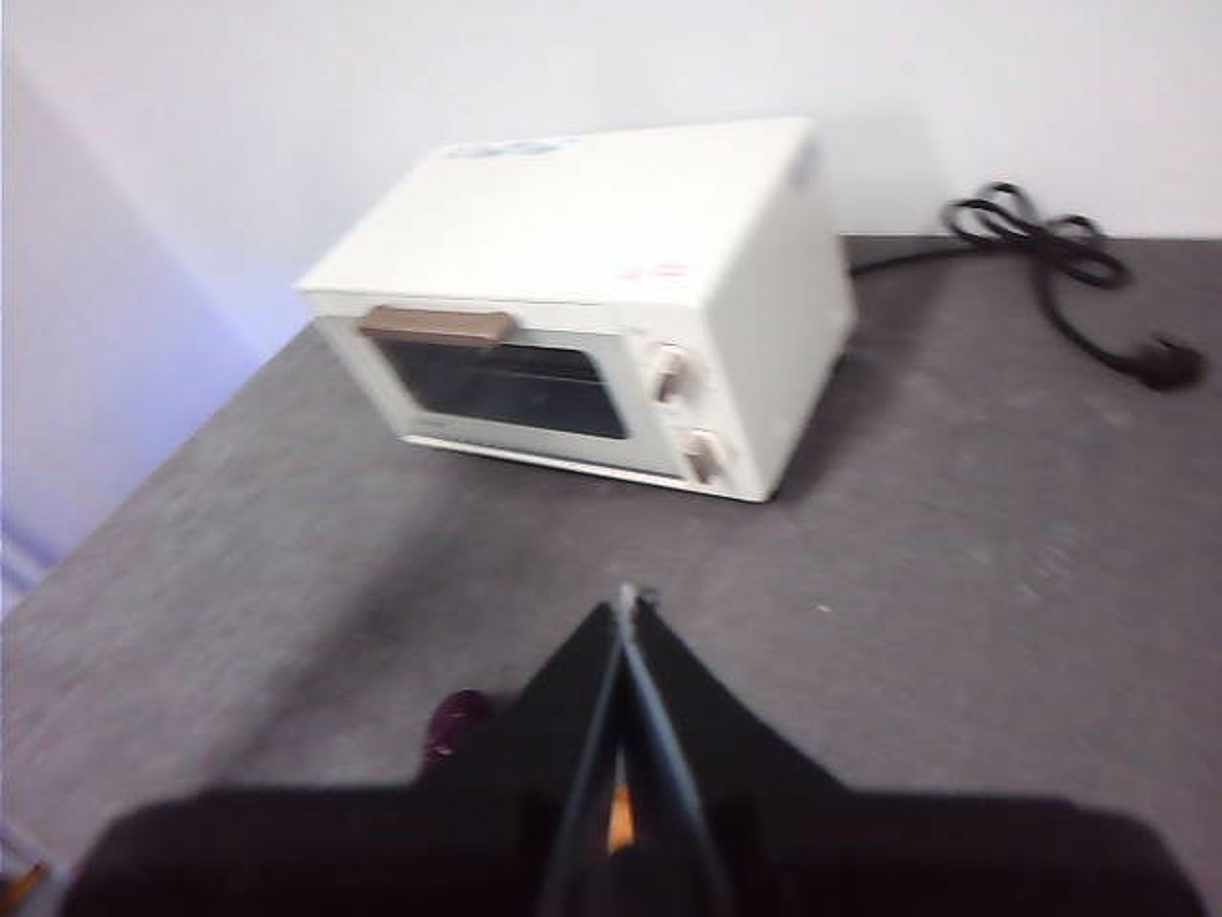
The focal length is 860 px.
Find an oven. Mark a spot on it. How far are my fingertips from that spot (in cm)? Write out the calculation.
Where the fingertips would meet: pixel (625, 621), depth: about 13.4 cm
Oven: pixel (594, 318), depth: about 53.3 cm
Ahead = object depth - fingertip depth = 53.3 - 13.4 = 39.9 cm
Right of the fingertips: about -2.0 cm
Down from the fingertips: about -11.1 cm
Straight-line distance = sqrt(ahead^2 + right^2 + down^2) = sqrt(39.9^2 + (-2.0)^2 + (-11.1)^2) = 41.5 cm
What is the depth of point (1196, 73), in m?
0.596
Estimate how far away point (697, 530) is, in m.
0.636
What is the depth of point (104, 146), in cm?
131.7
